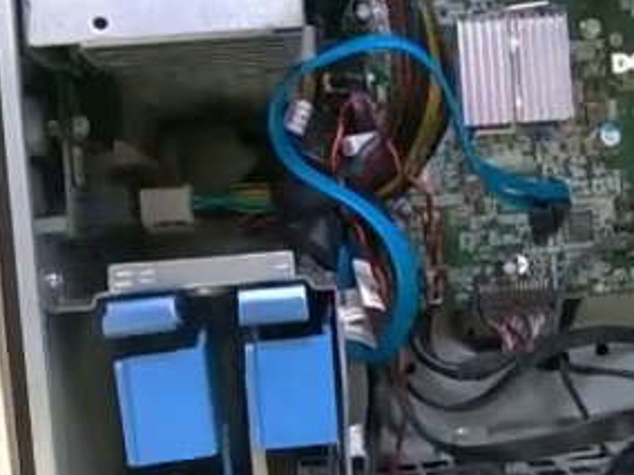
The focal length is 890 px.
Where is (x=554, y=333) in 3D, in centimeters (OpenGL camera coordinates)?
(9.4, -3.8, -34.5)

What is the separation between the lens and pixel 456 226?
35.0 centimetres

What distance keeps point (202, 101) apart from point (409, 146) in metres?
0.07

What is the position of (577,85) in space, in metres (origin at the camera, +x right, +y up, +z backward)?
(0.104, 0.060, -0.352)

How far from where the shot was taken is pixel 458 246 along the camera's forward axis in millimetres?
350

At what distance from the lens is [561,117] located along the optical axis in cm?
34.3

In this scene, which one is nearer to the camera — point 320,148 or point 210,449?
point 210,449

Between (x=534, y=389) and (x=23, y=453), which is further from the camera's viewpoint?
(x=534, y=389)

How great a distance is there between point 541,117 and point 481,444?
0.13 meters

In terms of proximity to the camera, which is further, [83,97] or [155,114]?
[155,114]

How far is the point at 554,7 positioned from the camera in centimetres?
34.6

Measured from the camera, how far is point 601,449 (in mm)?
344

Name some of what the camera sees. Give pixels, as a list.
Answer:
- loose blue cable (396, 253)

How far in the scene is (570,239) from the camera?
13.87 inches

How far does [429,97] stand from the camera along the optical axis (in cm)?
28.4

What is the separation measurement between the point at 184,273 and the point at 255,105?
0.389 ft

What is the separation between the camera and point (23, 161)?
19.8 centimetres

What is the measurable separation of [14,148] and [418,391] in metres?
0.21
